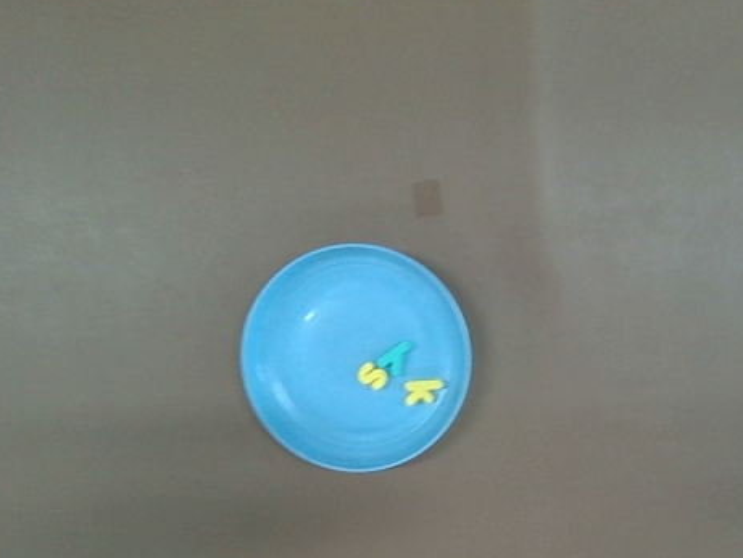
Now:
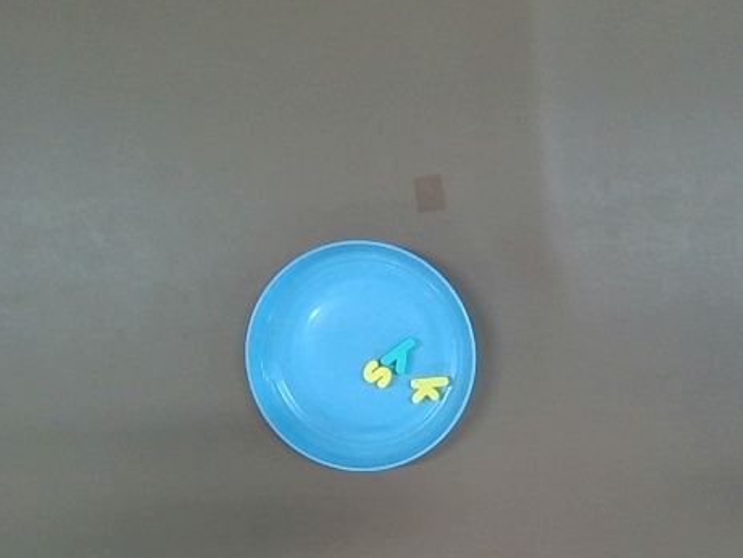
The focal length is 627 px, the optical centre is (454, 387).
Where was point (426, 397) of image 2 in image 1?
[420, 400]
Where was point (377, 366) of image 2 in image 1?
[373, 368]
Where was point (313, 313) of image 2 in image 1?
[309, 315]
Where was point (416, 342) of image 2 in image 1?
[411, 345]
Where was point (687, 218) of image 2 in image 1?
[679, 229]
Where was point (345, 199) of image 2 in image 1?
[344, 202]
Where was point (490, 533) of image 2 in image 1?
[481, 534]
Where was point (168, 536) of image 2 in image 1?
[160, 534]
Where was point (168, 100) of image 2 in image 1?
[169, 100]
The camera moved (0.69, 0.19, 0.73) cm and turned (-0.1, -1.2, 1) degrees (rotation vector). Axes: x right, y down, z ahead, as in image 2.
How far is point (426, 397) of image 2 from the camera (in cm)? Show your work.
Match in image 1: (420, 400)
Lens distortion: small
Corrected for the turn = (420, 400) rotated by (0.1, 1.2, -1) degrees = (433, 399)
Shift in x = 433 - 426 = 7 px, too small to triangulate
Estimated depth ≈ 55.2 cm
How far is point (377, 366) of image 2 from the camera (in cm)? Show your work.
Match in image 1: (373, 368)
Lens distortion: small
Corrected for the turn = (373, 368) rotated by (0.1, 1.2, -1) degrees = (386, 368)
Shift in x = 386 - 377 = 9 px, too small to triangulate
Estimated depth ≈ 54.8 cm
